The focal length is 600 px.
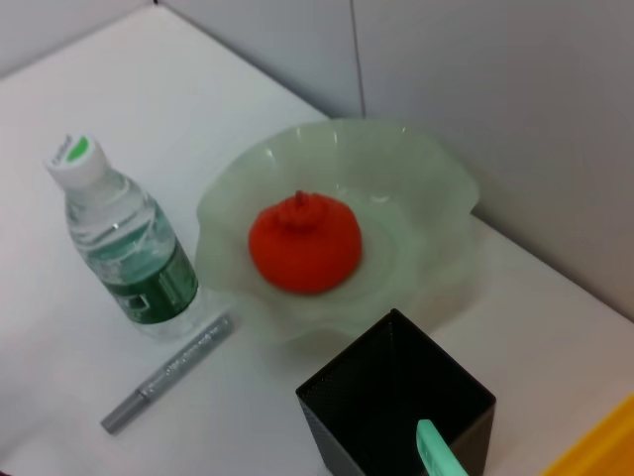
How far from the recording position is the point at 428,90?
475 millimetres

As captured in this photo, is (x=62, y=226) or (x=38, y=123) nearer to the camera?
(x=62, y=226)

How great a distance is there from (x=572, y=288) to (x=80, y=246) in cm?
34.4

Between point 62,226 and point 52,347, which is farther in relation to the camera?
point 62,226

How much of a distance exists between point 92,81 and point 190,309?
38.4cm

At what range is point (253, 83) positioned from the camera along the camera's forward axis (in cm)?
65.7

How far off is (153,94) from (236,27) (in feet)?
0.391

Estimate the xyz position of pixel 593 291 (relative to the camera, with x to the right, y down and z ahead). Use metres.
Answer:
(0.200, 0.038, 0.448)

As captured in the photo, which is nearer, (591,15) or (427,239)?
(591,15)

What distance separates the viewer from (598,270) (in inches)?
17.19

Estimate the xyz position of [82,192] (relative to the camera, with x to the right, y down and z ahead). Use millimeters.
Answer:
(-141, -28, 355)

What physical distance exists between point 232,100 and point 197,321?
274mm

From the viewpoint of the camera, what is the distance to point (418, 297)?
0.439 m

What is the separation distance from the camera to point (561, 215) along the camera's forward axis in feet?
1.427

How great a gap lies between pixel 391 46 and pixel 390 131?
0.066m

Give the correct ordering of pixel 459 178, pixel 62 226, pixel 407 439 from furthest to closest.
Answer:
pixel 62 226, pixel 459 178, pixel 407 439

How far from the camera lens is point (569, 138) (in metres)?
0.389

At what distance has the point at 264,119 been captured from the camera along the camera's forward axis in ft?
2.022

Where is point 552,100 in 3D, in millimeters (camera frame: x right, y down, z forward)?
(145, -88, 383)

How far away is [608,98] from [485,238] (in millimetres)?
159

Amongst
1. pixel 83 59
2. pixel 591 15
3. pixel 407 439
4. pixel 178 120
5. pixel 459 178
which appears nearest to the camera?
pixel 591 15

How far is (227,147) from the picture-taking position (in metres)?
0.597

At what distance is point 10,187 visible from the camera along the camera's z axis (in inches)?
23.73
